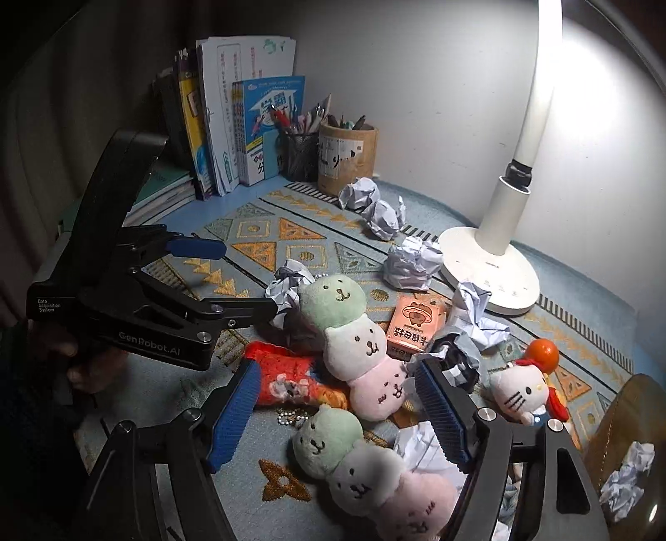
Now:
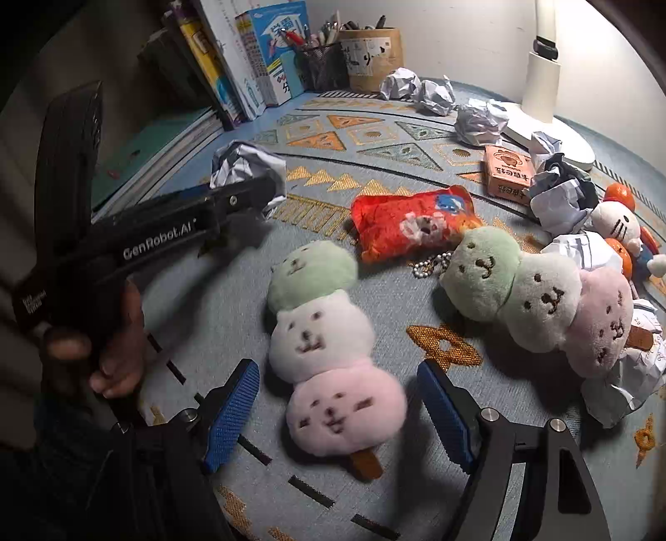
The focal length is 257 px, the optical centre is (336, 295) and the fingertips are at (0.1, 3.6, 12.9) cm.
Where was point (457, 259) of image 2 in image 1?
[300, 430]
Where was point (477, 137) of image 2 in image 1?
[400, 280]
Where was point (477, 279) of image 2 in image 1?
[308, 453]
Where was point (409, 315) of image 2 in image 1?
[264, 451]
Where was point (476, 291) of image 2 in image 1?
[307, 460]
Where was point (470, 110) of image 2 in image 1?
[399, 253]
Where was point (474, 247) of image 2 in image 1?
[314, 428]
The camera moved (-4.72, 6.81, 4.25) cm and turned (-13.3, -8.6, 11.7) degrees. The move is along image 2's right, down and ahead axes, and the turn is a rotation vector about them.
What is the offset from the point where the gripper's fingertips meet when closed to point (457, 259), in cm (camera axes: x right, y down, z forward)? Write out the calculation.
Match in image 1: (300, 430)
Lens distortion: too large to triangulate
Estimated depth ≈ 12.0 cm
Right of the camera ≈ 6.2 cm
Down from the camera ≈ -1.8 cm
Offset = (right, down, depth) − fingertips = (6.2, -1.8, 12.0) − (0.1, 3.6, 12.9) = (6.1, -5.4, -0.9) cm
Between the fingers? no
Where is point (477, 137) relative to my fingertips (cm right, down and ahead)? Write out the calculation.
Match in image 1: (400, 280)
Lens distortion: too large to triangulate
Estimated depth ≈ 18.9 cm
Right of the camera ≈ 13.9 cm
Down from the camera ≈ -15.6 cm
Offset = (right, down, depth) − fingertips = (13.9, -15.6, 18.9) − (0.1, 3.6, 12.9) = (13.8, -19.2, 6.0) cm
Between the fingers? no
